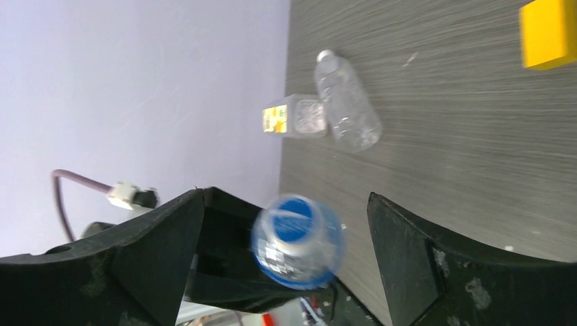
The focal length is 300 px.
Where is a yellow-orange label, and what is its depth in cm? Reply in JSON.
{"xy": [273, 113], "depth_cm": 60.7}
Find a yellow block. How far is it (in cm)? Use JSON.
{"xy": [548, 16], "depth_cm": 21.8}
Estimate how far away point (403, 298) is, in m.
0.10
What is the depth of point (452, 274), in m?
0.07
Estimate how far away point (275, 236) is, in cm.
15.6
